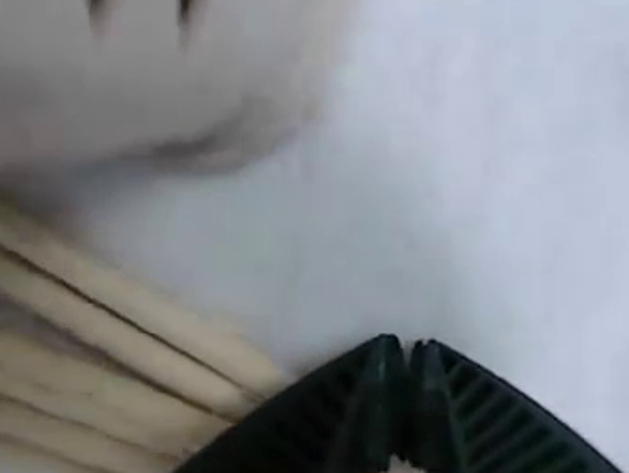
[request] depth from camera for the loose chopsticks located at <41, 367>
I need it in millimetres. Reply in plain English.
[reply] The depth of the loose chopsticks located at <41, 367> is 139 millimeters.
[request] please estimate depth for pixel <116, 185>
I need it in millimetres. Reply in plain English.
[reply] The range from the camera to pixel <116, 185> is 144 millimeters.
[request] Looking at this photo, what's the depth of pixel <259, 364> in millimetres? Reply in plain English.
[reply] Seen from the camera, pixel <259, 364> lies at a depth of 137 millimeters.
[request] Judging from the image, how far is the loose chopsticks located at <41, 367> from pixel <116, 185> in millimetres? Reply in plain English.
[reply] The direct distance between the loose chopsticks located at <41, 367> and pixel <116, 185> works out to 31 millimeters.
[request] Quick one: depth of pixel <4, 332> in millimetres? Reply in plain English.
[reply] The distance from the camera to pixel <4, 332> is 142 millimeters.
